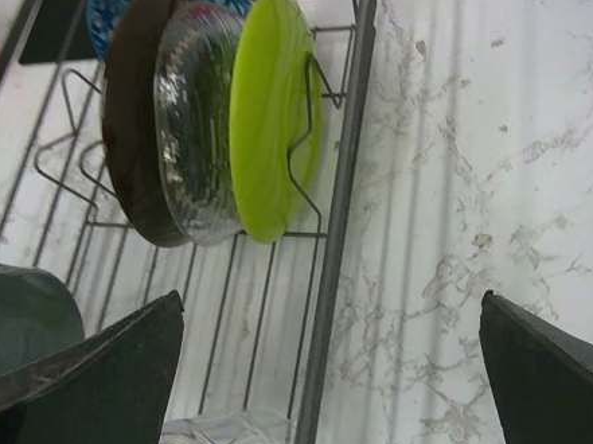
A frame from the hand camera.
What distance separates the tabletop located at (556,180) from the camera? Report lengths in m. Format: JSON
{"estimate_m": 0.33}
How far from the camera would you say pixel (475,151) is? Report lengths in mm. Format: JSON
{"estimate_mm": 355}
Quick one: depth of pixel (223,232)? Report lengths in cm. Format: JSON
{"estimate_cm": 32}
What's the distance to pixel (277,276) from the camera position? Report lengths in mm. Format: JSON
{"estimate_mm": 371}
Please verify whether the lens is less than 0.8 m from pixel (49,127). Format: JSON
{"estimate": true}
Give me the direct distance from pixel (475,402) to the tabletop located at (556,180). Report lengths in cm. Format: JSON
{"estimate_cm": 15}
